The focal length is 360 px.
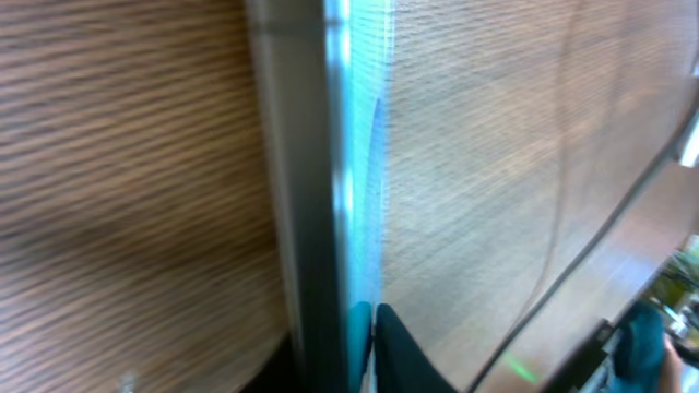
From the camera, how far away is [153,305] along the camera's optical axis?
0.089 metres

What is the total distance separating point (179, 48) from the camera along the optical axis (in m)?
0.072

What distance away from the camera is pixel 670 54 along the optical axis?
0.235 meters

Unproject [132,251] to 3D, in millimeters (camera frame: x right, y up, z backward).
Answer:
(-50, -12, -81)

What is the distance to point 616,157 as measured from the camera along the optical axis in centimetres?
25.0

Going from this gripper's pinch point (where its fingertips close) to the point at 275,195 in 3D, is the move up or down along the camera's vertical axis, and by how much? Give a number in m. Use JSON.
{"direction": "up", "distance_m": 0.034}

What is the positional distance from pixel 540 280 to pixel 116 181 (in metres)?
0.259

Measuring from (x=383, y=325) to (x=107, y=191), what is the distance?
0.216ft

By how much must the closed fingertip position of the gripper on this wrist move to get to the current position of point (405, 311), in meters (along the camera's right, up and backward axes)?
(0.026, -0.017, -0.062)

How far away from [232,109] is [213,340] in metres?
0.067

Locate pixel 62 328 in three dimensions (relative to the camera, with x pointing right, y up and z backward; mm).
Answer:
(-64, -29, -78)

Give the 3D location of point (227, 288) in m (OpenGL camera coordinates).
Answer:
(-0.035, -0.026, -0.100)

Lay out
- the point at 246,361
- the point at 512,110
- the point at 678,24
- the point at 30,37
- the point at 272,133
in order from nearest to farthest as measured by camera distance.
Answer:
the point at 30,37 < the point at 272,133 < the point at 246,361 < the point at 512,110 < the point at 678,24

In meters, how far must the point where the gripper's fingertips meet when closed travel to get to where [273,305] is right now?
0.029

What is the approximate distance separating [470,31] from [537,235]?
0.474 ft

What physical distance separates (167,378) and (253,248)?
0.145 ft

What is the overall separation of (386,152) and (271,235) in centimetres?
4.4

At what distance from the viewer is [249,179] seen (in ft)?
0.299

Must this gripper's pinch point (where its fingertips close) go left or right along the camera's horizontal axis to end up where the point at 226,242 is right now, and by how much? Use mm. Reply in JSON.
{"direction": "left", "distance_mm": 32}

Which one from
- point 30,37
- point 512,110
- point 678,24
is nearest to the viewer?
point 30,37

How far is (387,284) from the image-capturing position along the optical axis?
0.141 m

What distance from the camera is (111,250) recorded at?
0.078 meters

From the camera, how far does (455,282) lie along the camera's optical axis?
17.6 centimetres

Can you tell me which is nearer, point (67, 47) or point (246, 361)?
point (67, 47)

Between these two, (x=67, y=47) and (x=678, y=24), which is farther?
(x=678, y=24)

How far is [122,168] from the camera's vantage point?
74 millimetres
